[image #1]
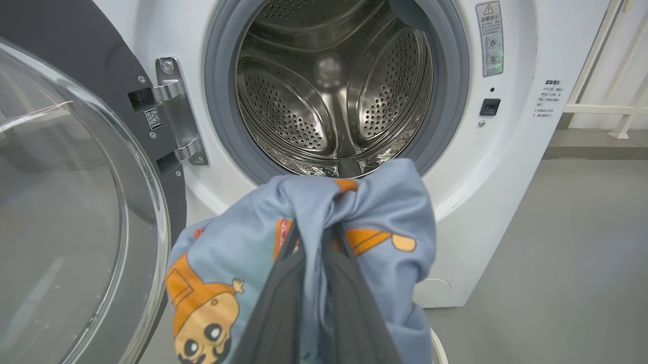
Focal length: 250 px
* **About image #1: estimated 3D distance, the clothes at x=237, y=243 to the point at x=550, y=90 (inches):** 14.8
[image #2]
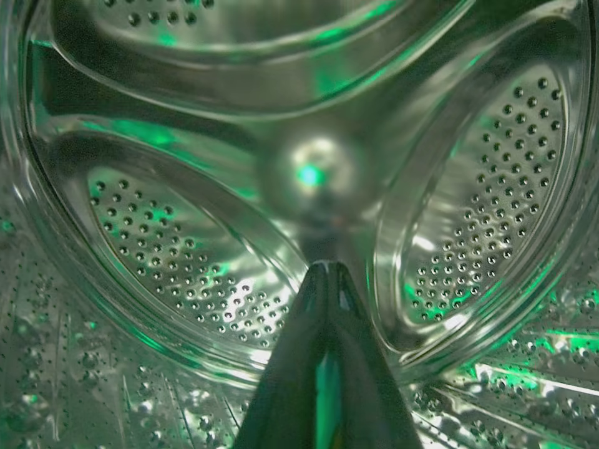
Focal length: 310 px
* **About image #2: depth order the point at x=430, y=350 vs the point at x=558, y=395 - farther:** point at x=430, y=350
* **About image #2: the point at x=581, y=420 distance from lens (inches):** 7.6
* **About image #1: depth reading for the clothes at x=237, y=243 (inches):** 3.7
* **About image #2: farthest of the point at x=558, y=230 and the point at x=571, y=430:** point at x=558, y=230
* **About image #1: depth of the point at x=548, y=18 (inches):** 9.5
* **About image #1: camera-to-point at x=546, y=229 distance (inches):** 28.7
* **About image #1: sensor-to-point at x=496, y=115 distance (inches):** 12.4
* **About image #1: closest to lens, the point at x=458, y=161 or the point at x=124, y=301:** point at x=124, y=301
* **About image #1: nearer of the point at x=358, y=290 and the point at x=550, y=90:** point at x=358, y=290
